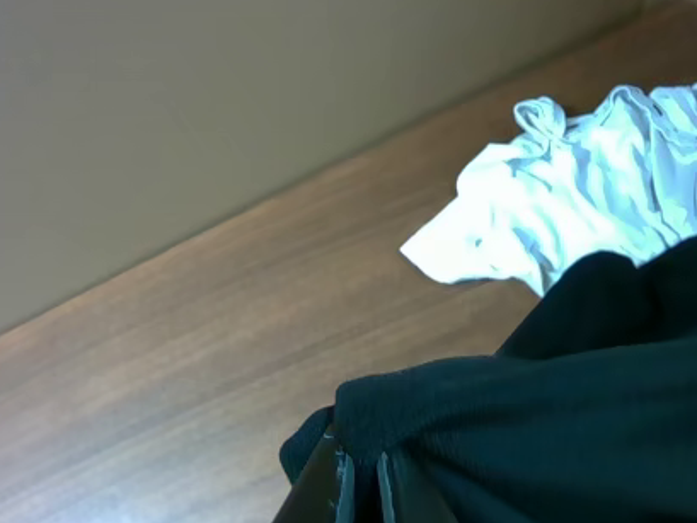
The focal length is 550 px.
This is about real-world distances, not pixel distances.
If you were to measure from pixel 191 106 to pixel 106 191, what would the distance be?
14.3 cm

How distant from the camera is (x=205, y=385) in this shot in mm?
582

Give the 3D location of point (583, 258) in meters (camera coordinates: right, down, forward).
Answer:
(0.207, -0.003, 0.477)

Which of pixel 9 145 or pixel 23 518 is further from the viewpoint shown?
pixel 23 518

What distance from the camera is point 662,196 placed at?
48.4 centimetres

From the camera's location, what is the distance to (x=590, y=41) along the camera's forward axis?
0.646 metres

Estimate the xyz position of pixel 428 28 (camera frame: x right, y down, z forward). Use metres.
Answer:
(0.085, -0.248, 0.575)

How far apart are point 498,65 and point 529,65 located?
0.044 m

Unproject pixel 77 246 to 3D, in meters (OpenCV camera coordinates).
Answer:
(-0.319, -0.019, 0.666)

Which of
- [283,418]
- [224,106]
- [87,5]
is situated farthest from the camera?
[224,106]

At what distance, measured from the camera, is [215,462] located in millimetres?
531

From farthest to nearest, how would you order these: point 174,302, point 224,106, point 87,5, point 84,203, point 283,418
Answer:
1. point 174,302
2. point 84,203
3. point 224,106
4. point 283,418
5. point 87,5

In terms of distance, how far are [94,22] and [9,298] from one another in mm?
394

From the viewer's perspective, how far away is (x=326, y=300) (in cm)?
58.6

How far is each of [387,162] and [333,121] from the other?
0.081 meters

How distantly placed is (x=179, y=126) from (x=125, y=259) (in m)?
0.218

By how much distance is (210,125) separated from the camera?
23.16 inches

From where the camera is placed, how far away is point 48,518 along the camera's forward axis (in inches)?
22.30

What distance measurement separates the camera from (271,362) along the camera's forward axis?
22.40 inches

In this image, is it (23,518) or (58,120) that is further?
(23,518)

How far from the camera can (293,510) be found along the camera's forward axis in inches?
2.53

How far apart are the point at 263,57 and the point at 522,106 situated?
0.284 meters

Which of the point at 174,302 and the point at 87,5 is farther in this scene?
the point at 174,302
